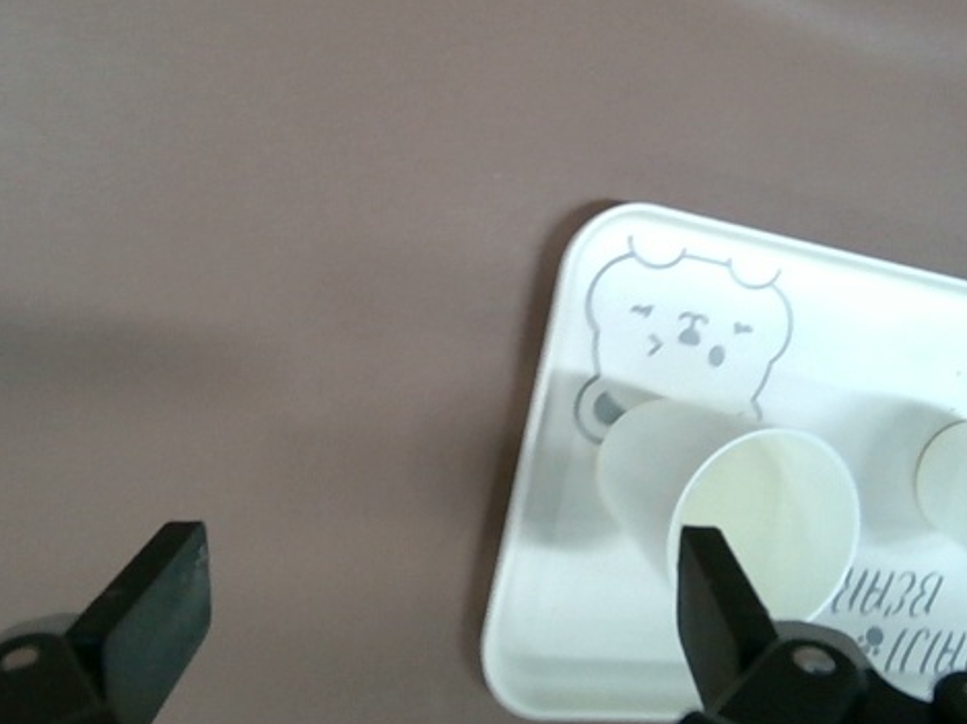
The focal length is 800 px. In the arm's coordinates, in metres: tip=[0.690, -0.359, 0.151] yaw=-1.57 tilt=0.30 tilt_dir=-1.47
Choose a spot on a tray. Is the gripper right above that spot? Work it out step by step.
Tray: at (864, 351)
Going straight down, the gripper lands at: (352, 406)
Gap right in the image ~ 0.238 m
Gap up in the image ~ 0.006 m
Image right, in the arm's axes = (cos(yaw), sin(yaw)) = (cos(-1.57), sin(-1.57)) = (0.001, -1.000)
Image up, in the arm's axes = (-sin(yaw), cos(yaw)) = (1.000, 0.001)
Move = gap right * image right + gap up * image up = 0.238 * (0.001, -1.000) + 0.006 * (1.000, 0.001) = (0.006, -0.238) m
Goal = tip + move = (0.690, -0.359) + (0.006, -0.238) = (0.696, -0.597) m
Distance to move = sqrt(0.006**2 + (-0.238)**2) = 0.238 m
Lined up (within 0.02 m)? 0.238 >= 0.02, so no
